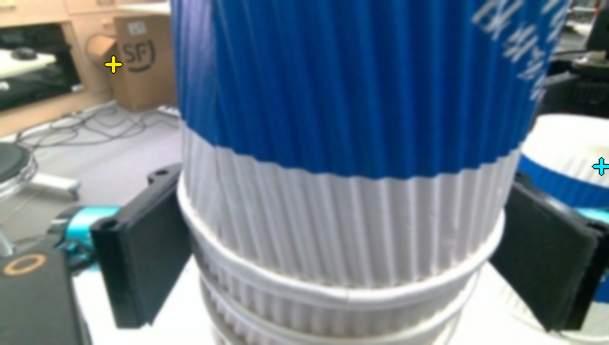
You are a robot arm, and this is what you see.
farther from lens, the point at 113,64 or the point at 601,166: The point at 113,64
